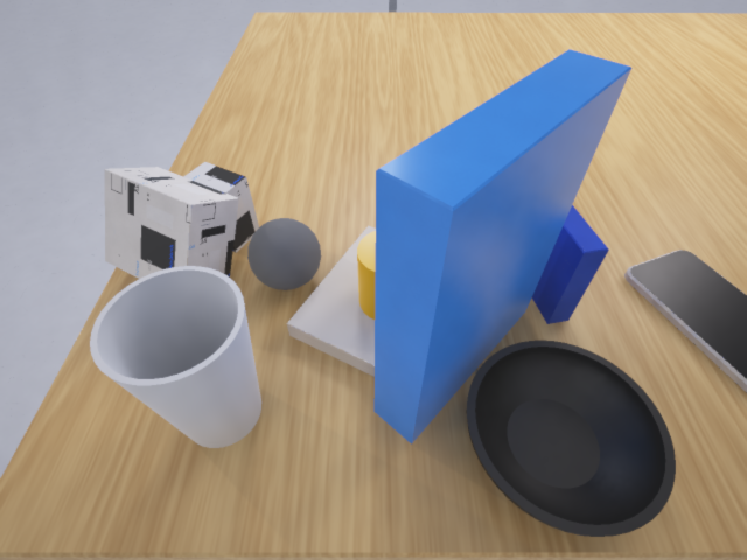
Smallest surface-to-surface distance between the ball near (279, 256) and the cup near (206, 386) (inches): 2.5 in
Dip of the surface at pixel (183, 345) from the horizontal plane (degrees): 84 deg
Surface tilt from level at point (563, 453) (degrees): 0 deg
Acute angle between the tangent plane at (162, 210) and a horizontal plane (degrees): 62 deg
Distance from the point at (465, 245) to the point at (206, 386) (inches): 5.4 in
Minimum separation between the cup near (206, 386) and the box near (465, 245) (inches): 2.5 in
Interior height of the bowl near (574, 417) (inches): 1.0 in
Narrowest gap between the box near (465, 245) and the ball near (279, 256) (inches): 4.1 in
